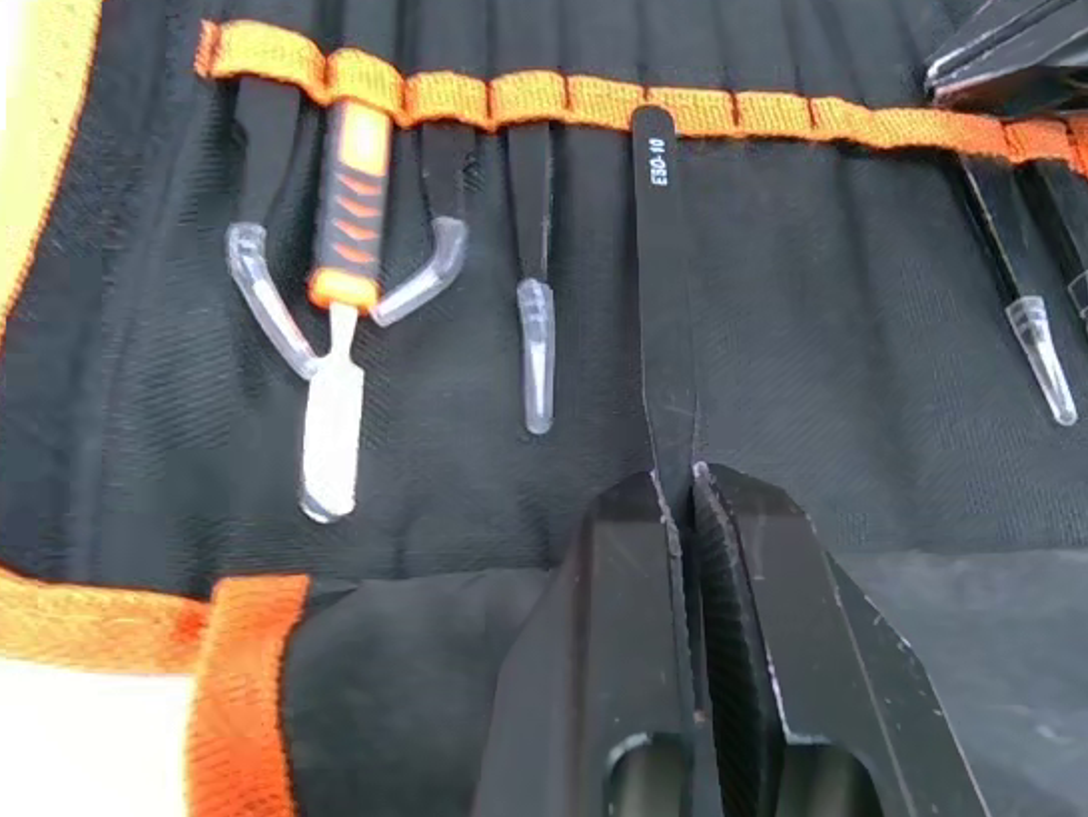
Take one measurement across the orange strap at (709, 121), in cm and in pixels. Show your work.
Physical span ≈ 16.1 cm
Opposite edges: (196, 56), (1024, 161)
Span in the image = √((1024 − 196)² + (161 − 56)²) = 835 px
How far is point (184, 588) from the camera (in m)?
0.102
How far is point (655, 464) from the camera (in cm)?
10.9
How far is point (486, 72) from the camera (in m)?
0.146
